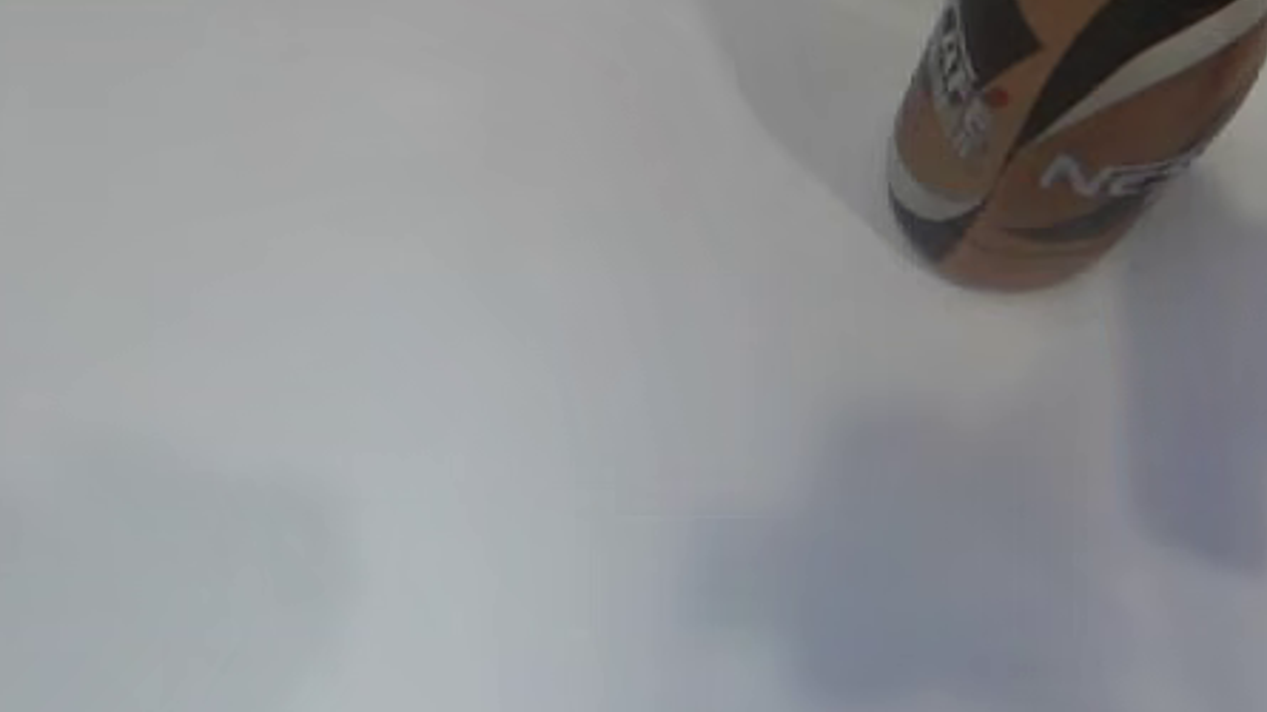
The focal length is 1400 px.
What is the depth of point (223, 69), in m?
0.318
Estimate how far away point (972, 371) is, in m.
0.323
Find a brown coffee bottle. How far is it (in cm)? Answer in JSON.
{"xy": [1106, 35], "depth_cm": 23.3}
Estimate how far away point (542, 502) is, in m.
0.306
